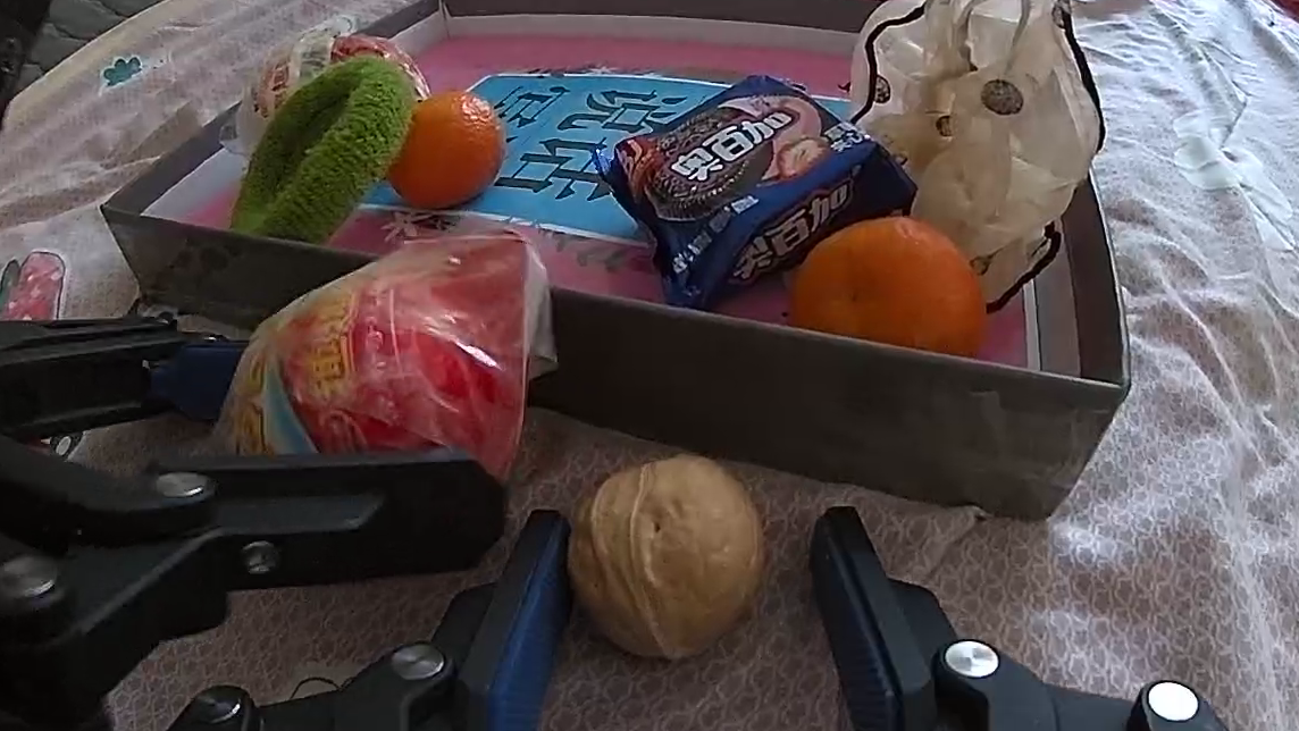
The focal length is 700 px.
Q: which way does the white drawstring bag at pixel (988, 120) need to move to get to the blue cookie packet? left or right?
Options: right | left
A: left
Q: Assuming the grey tray at pixel (820, 393) stays put, should the white drawstring bag at pixel (988, 120) be carried down or up in the picture to reach it?
Options: up | down
A: down
Q: If the robot picked up the grey tray at pixel (820, 393) and carried it over to the blue cookie packet, would it move up or down in the image?
Options: up | down
A: up
Q: Robot gripper fingers open to 0.02 metres: is the walnut too wide to fit between them?
Options: Yes | No
A: Yes
Q: Which direction, right or left, would a robot push the walnut to get it to the white drawstring bag at pixel (988, 120)?
Options: left | right
A: right
